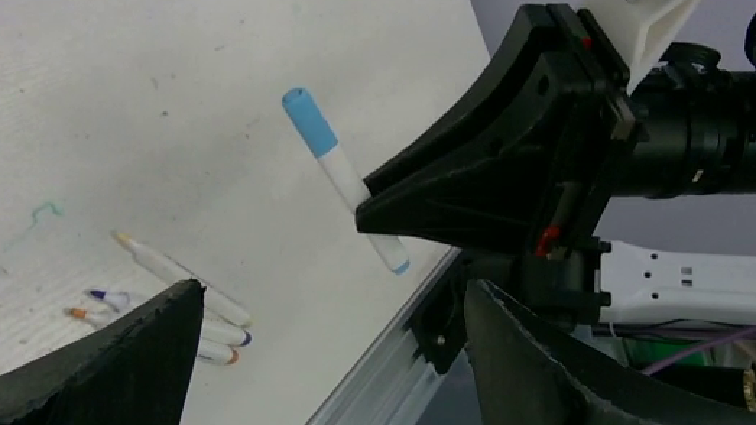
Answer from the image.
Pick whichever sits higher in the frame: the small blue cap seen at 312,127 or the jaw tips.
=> The small blue cap seen at 312,127 is higher in the frame.
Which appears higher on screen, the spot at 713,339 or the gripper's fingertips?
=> The gripper's fingertips are higher in the photo.
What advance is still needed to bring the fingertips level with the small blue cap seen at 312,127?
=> The small blue cap seen at 312,127: 0.100 meters.
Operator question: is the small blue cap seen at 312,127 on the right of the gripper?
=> no
